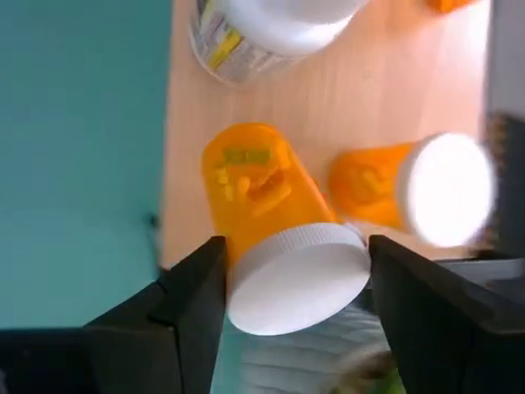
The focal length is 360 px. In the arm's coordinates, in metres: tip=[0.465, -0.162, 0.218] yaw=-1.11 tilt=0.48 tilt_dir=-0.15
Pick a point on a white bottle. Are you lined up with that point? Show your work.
White bottle: pixel (252, 34)
Going straight down, the gripper lands at: (308, 257)
Gap right in the picture ≈ -0.017 m
Gap up in the picture ≈ 0.070 m
Picture right, in the arm's axes = (cos(yaw), sin(yaw)) = (cos(-1.11), sin(-1.11)) = (0.445, -0.896)
Picture up, in the arm's axes = (-sin(yaw), cos(yaw)) = (0.896, 0.445)
Move = gap right * picture right + gap up * picture up = -0.017 * (0.445, -0.896) + 0.070 * (0.896, 0.445) = (0.055, 0.046) m
Target = tip + move = (0.465, -0.162) + (0.055, 0.046) = (0.520, -0.116) m
Length of the move = sqrt(0.055^2 + 0.046^2) = 0.072 m
Lined up (within 0.02 m)? 0.072 >= 0.02, so no
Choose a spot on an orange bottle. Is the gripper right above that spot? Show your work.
Orange bottle: pixel (299, 274)
Going straight down, the gripper lands at: (308, 257)
Gap right in the picture ≈ -0.008 m
Gap up in the picture ≈ -0.002 m
Picture right, in the arm's axes = (cos(yaw), sin(yaw)) = (cos(-1.11), sin(-1.11)) = (0.445, -0.896)
Picture up, in the arm's axes = (-sin(yaw), cos(yaw)) = (0.896, 0.445)
Move = gap right * picture right + gap up * picture up = -0.008 * (0.445, -0.896) + (-0.002) * (0.896, 0.445) = (-0.005, 0.006) m
Target = tip + move = (0.465, -0.162) + (-0.005, 0.006) = (0.460, -0.156) m
Length of the move = sqrt((-0.005)^2 + 0.006^2) = 0.008 m
Lined up (within 0.02 m)? 0.008 < 0.02, so yes
